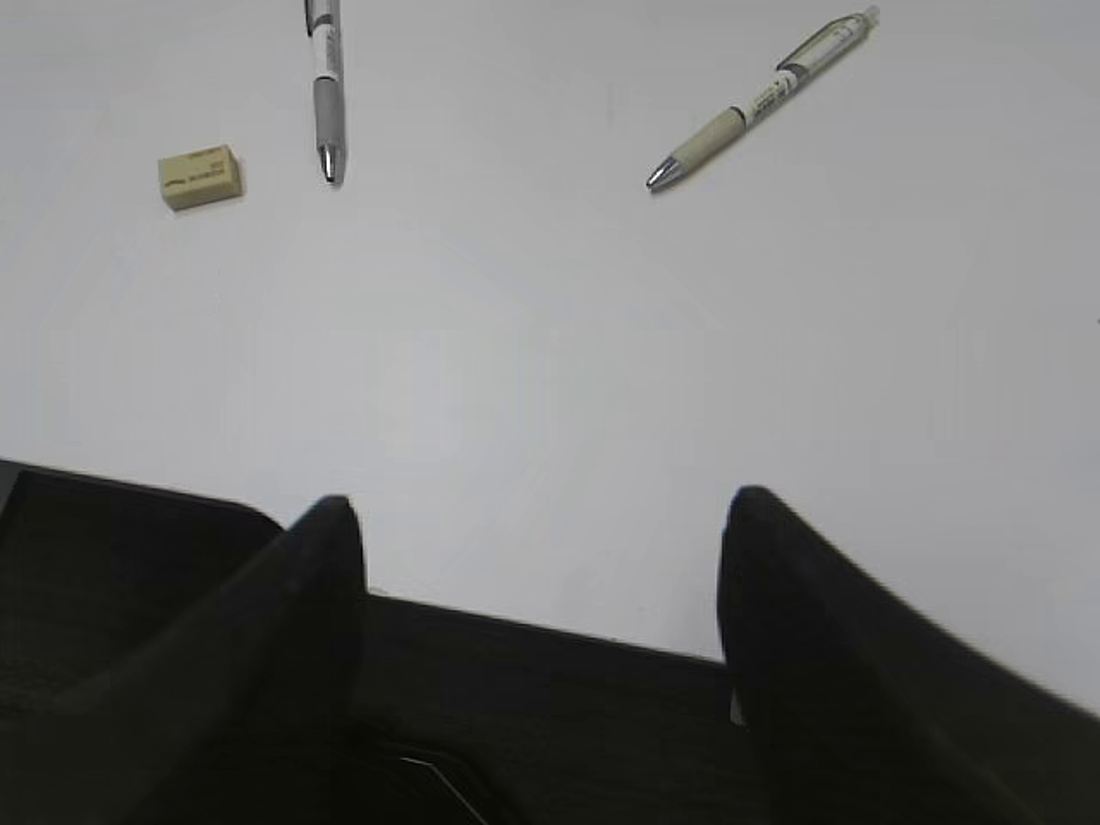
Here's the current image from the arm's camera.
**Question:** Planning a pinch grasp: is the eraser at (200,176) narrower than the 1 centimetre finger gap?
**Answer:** No.

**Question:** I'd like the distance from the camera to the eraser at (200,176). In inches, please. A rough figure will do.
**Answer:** Estimated at 15 inches.

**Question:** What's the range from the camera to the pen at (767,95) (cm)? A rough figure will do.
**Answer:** Depth: 38 centimetres.

